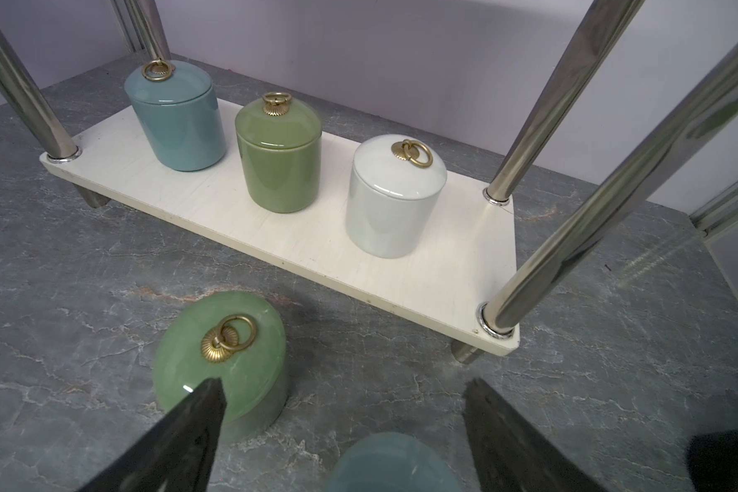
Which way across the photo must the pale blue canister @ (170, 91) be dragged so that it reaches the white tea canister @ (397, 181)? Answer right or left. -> right
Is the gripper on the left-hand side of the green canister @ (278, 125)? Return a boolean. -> False
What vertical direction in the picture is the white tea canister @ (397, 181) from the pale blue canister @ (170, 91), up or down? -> down
